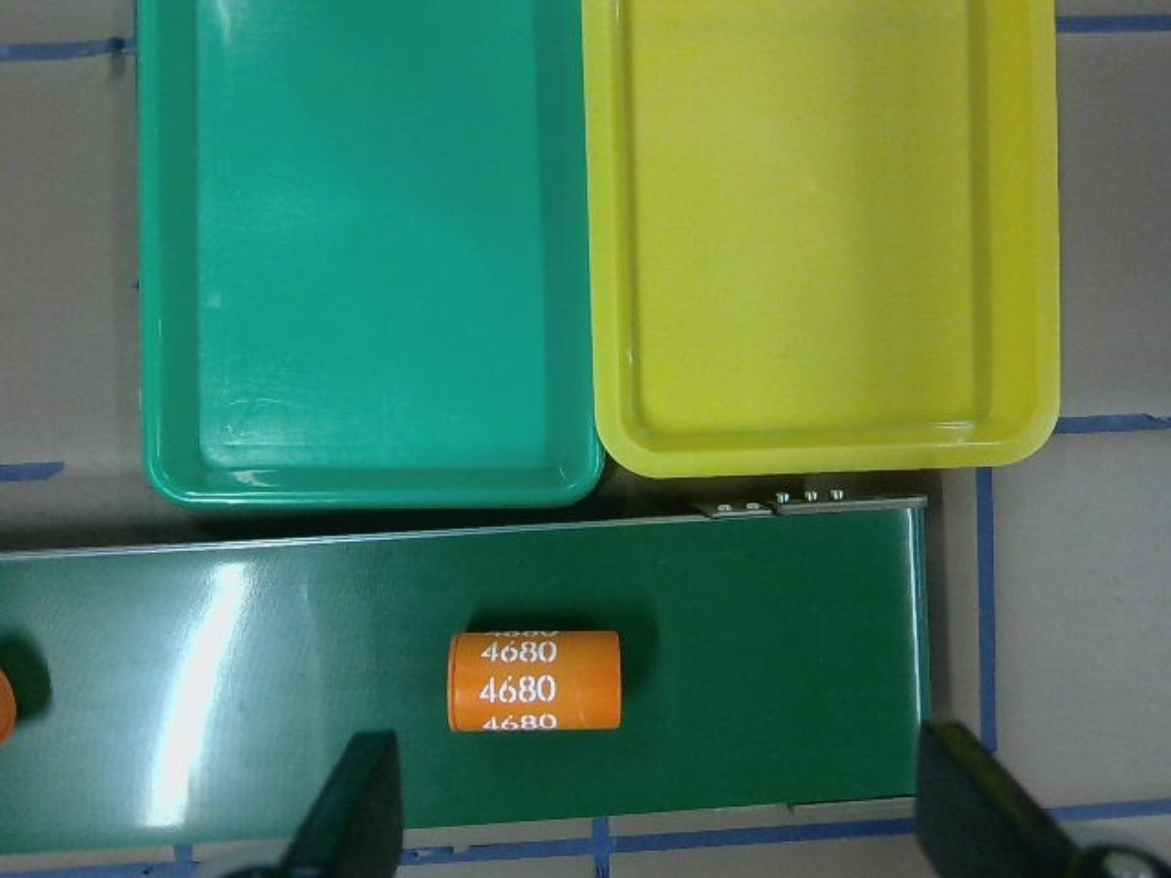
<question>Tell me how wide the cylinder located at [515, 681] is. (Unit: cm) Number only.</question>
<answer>5</answer>
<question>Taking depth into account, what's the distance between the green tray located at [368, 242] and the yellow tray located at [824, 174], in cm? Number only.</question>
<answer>27</answer>
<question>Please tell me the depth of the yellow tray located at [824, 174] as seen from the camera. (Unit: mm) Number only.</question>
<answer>500</answer>
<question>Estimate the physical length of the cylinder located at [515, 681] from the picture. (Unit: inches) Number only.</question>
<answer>3</answer>
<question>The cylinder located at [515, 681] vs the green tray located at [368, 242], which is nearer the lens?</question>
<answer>cylinder</answer>
